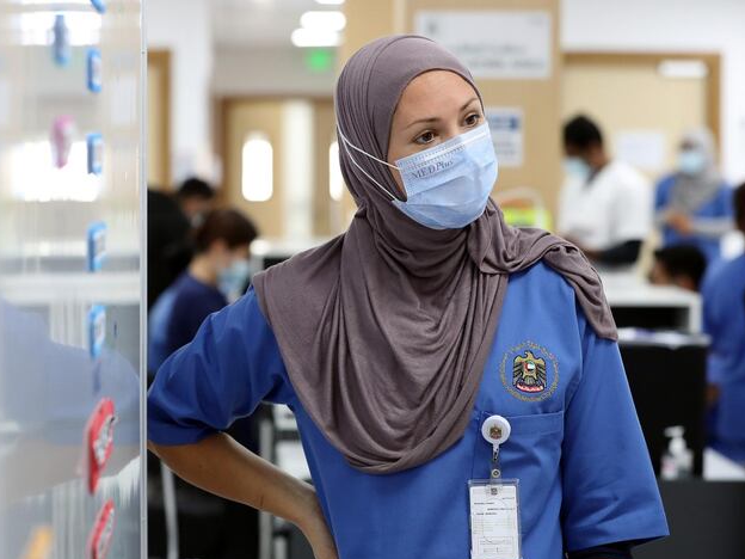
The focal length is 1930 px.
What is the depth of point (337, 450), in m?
2.115
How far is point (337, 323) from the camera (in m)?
2.134
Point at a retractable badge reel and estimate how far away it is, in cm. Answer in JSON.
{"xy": [494, 504], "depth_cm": 206.7}
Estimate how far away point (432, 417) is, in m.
2.080
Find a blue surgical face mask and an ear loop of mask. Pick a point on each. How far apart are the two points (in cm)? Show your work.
Blue surgical face mask: at (444, 179), depth ≈ 212.7 cm
Ear loop of mask: at (363, 170), depth ≈ 219.9 cm
Offset across the image ≈ 8.8 cm
Depth offset = 219.9 − 212.7 = 7.2 cm
Distance = √(offset across the image² + depth offset²) = √(8.8² + 7.2²) = 11.4 cm
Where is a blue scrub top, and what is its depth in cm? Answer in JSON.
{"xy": [431, 497], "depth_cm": 208.5}
